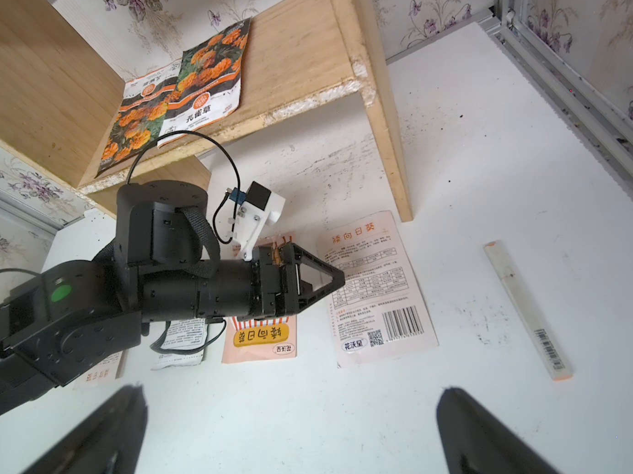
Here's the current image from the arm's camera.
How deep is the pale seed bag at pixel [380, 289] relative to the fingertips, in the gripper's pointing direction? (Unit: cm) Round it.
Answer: 24 centimetres
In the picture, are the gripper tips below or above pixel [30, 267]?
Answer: Below
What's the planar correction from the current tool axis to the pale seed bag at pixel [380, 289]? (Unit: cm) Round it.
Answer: Right by 11 centimetres / down by 14 centimetres
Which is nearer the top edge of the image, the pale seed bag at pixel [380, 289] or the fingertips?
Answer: The pale seed bag at pixel [380, 289]
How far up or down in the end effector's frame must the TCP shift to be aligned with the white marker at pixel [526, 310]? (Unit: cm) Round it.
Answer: Down by 11 centimetres
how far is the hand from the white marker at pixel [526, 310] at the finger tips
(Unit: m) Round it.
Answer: 0.31 metres
